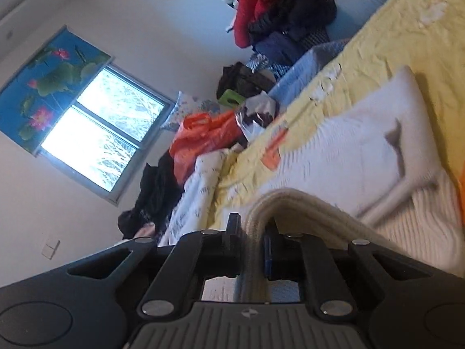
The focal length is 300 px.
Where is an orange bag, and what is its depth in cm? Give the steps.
Location: (201, 134)
Edge pixels: (173, 159), (233, 111)
Span in pixels = sqrt((233 - 173)^2 + (159 - 111)^2) = 77 px
Real span ≈ 33.3 cm
Depth = focal length * real span / span in pixels = 300 * 33.3 / 77 = 129.7 cm
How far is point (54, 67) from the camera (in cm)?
238.2
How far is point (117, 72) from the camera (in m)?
2.69
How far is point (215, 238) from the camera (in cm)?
9.6
